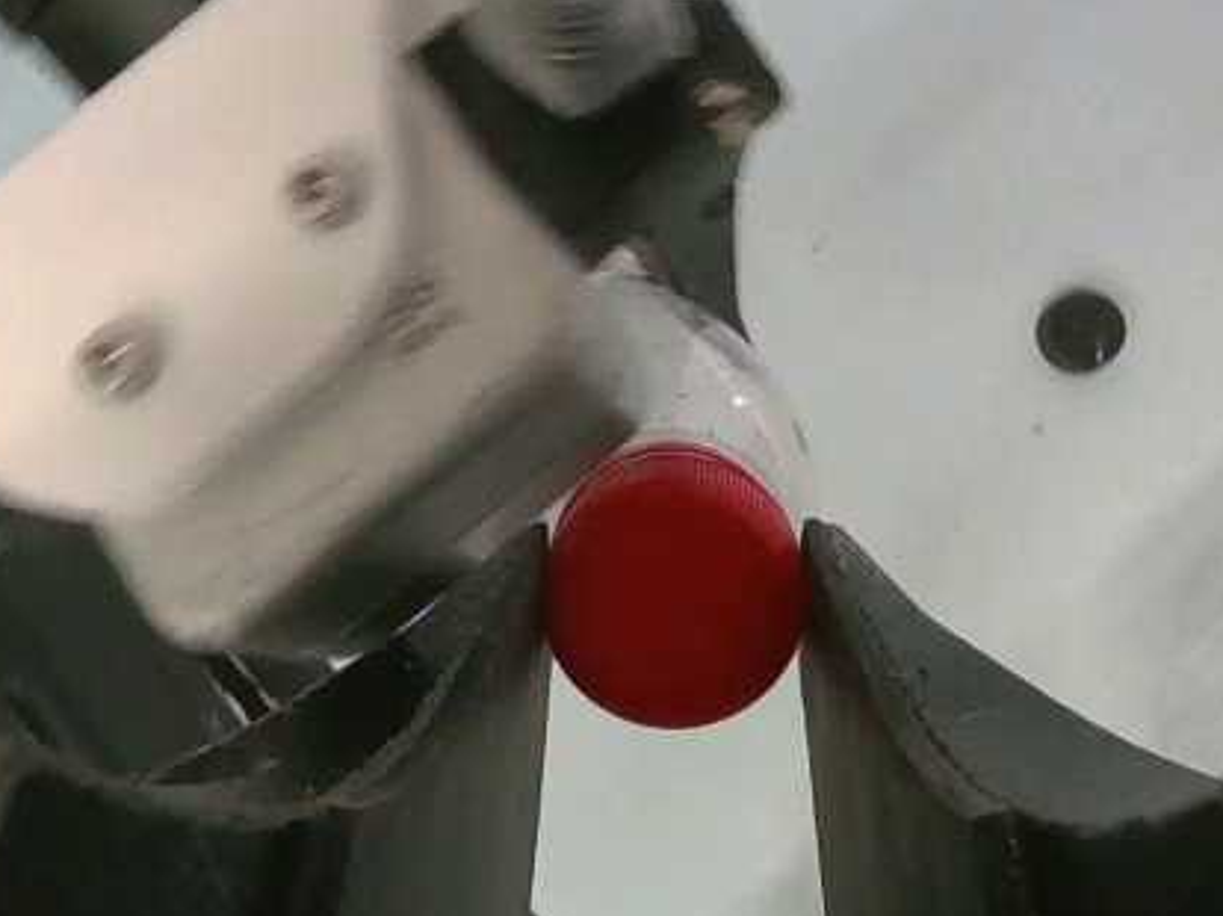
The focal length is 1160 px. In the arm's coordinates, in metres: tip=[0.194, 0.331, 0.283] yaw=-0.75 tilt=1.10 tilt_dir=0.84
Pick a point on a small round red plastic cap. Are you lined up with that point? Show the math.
Small round red plastic cap: at (675, 574)
Spot straight below the gripper: (674, 551)
Error right in the image ≈ 0.001 m
Error up in the image ≈ -0.004 m
Image right, in the arm's axes = (cos(yaw), sin(yaw)) = (cos(-0.75), sin(-0.75)) = (0.732, -0.682)
Image up, in the arm's axes = (-sin(yaw), cos(yaw)) = (0.682, 0.732)
Move = error right × image right + error up × image up = 0.001 × (0.732, -0.682) + (-0.004) × (0.682, 0.732) = (-0.002, -0.004) m
New position = tip + move = (0.194, 0.331) + (-0.002, -0.004) = (0.192, 0.327) m
Length of the move = √((-0.002)² + (-0.004)²) = 0.004 m
Lined up (within 0.02 m)? 0.004 < 0.02, so yes
